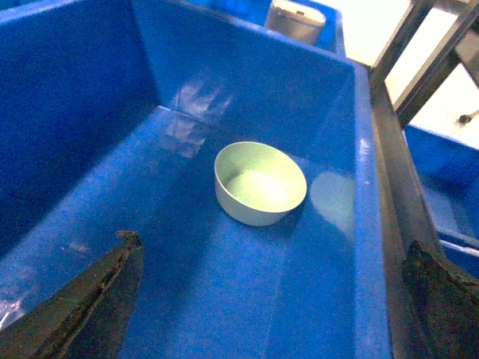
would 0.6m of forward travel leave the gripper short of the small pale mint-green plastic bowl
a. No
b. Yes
a
